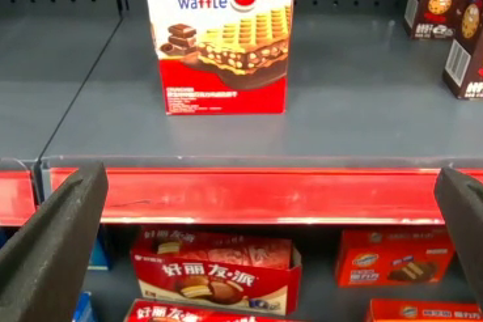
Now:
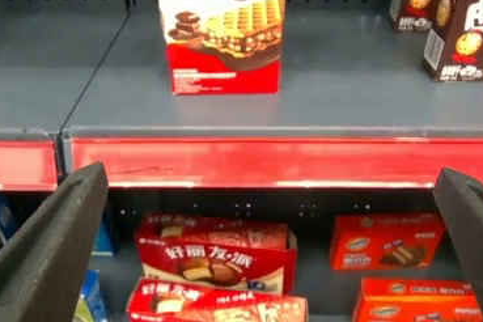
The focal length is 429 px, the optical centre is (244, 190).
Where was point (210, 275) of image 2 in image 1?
[209, 293]
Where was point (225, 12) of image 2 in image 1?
[225, 24]
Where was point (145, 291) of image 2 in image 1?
[141, 314]
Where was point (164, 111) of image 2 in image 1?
[155, 137]
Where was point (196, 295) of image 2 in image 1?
[195, 319]
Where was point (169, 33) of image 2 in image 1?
[161, 48]
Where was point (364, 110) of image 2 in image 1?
[381, 135]
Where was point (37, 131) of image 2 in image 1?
[12, 160]
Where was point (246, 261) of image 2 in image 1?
[248, 279]
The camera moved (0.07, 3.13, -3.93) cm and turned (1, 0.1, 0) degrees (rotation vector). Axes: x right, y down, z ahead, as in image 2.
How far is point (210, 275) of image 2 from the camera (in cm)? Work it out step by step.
Match in image 1: (209, 293)
Lens distortion: small
Corrected for the turn = (209, 293) rotated by (-1, -0.1, 0) degrees = (208, 301)
Shift in y = 301 - 275 = 26 px
Pixels from centre = 301 - 190 = 111 px
Depth = (focal length × move down - pixels from centre × move ahead) / shift = (429 × 3.13 - 111 × (-3.93)) / 26 = (1342.77 - (-436.23)) / 26 = 1779 / 26 = 68.4 cm
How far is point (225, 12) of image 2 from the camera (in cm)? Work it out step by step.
Match in image 1: (225, 24)
Lens distortion: small
Corrected for the turn = (225, 24) rotated by (-1, -0.1, 0) degrees = (224, 33)
Shift in y = 33 - 12 = 21 px
Pixels from centre = 33 - 190 = -157 px
Depth = (focal length × move down - pixels from centre × move ahead) / shift = (429 × 3.13 - (-157) × (-3.93)) / 21 = (1342.77 - 617.01) / 21 = 725.76 / 21 = 34.6 cm
